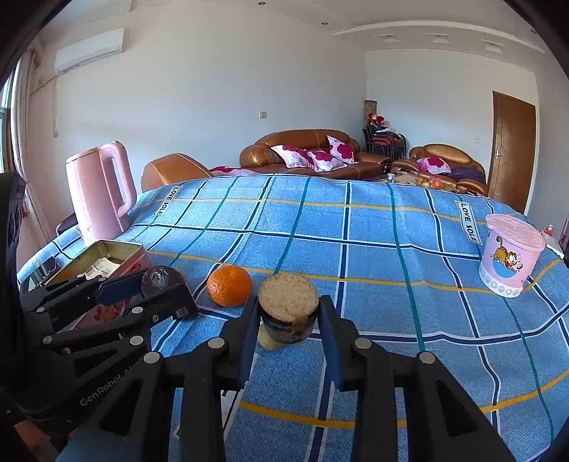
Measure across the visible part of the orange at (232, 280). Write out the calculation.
Physical span ~ 4.4 cm
Edge pixels: (216, 303), (242, 268)
Span in the image = sqrt((242 - 216)**2 + (303 - 268)**2) = 44 px
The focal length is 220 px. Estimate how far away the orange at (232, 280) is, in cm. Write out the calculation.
Depth = focal length * physical span / span in the image = 220 * 4.4 / 44 = 22.0 cm
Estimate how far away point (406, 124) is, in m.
3.148
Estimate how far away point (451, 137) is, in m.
2.597
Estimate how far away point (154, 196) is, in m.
0.475
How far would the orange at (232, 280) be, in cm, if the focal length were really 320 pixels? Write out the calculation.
Depth = focal length * physical span / span in the image = 320 * 4.4 / 44 = 32.0 cm
